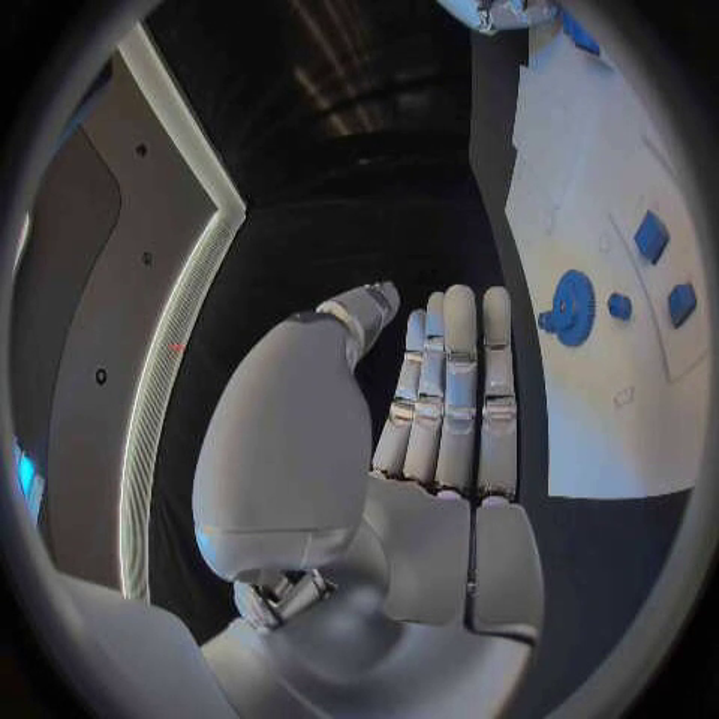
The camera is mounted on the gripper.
1. the depth at the surface at [535, 244]? I need it in inches. Reply in plain English.
It's about 8.3in away.
2. How far are the surface at [525, 261] and the surface at [207, 187] from each other? I need it in inches. Reply in plain English.
The distance is about 82.1in.
3. What's the length of the vector from the surface at [535, 244] to the surface at [517, 193]? I need it in inches. Reply in plain English.
Best guess: 4.1in.
4. Please tell me the depth of the surface at [210, 174] as seen from the camera. I need it in inches. Reply in plain English.
45.3in.
5. Determine whether the surface at [207, 187] or the surface at [525, 261] is closer to the camera. Reply in plain English.
Looks like the surface at [525, 261].
6. Can you tell if the surface at [330, 190] is closer to the camera than the surface at [517, 193]? (Y/N)
N
7. camera to the surface at [223, 243] distance pls
I need it in inches. Reply in plain English.
52.9in from the camera.
